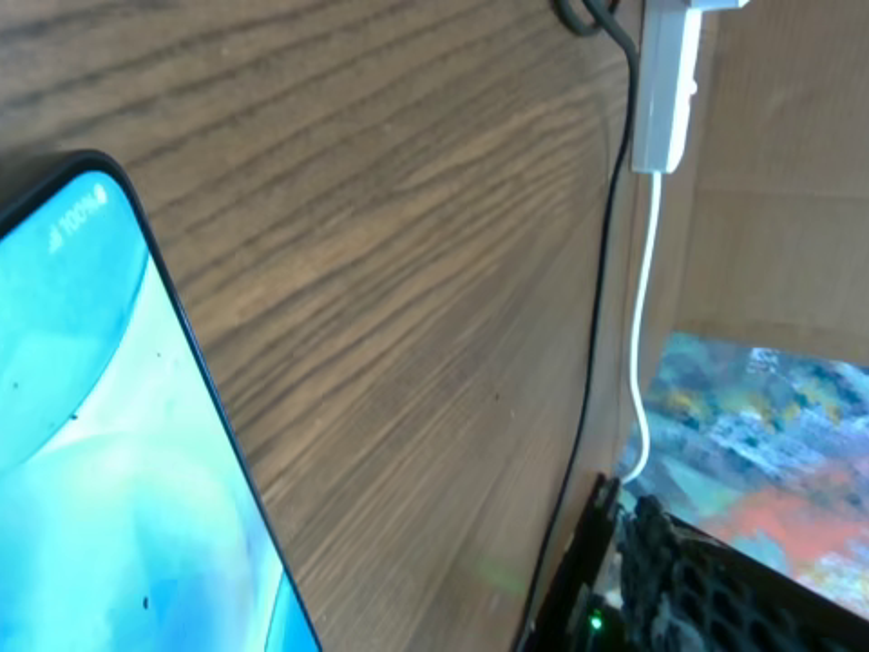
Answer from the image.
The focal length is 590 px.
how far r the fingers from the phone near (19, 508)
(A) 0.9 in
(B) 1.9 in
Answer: B
